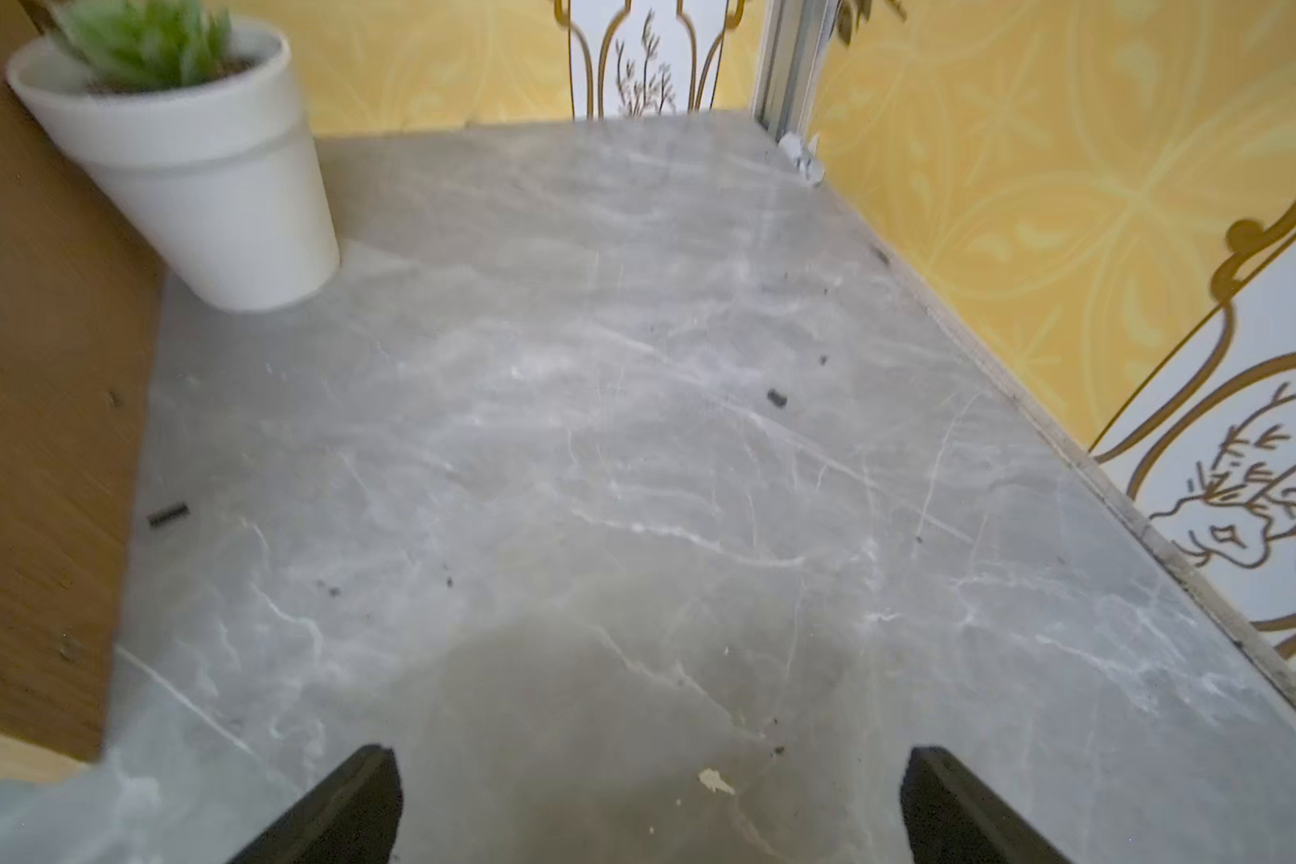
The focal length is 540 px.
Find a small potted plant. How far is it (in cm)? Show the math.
Pixel: (120, 63)
Opposite edges: (118, 207), (289, 47)
Span in the image = √((289 − 118)² + (207 − 47)²) = 234 px
Actual span ≈ 8.8 cm
Distance from the camera = focal length × actual span / span in the image = 540 × 8.8 / 234 = 20.3 cm
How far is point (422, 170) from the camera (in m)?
0.363
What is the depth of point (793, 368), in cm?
27.0
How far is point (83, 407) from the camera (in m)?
0.181
